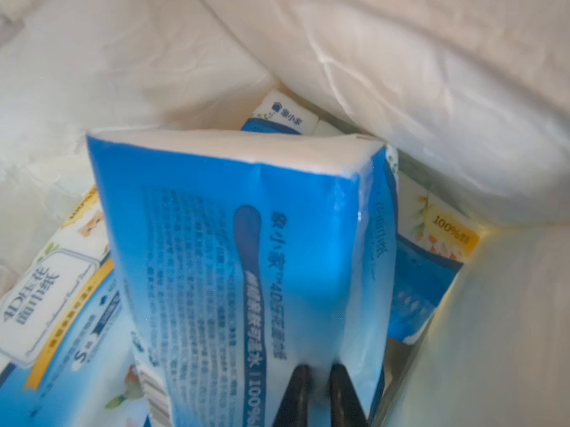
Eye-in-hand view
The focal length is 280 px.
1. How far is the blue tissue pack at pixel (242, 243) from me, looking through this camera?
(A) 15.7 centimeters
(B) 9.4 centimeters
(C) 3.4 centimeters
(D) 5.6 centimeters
(B)
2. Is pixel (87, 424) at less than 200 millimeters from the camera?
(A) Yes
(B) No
(A)
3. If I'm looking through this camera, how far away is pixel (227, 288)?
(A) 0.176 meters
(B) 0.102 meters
(B)
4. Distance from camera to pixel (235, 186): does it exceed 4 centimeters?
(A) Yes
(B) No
(A)
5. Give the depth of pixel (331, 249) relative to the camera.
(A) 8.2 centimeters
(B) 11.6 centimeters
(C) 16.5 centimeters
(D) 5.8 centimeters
(A)
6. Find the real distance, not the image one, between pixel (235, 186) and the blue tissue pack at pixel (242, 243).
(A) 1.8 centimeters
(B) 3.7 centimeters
(A)
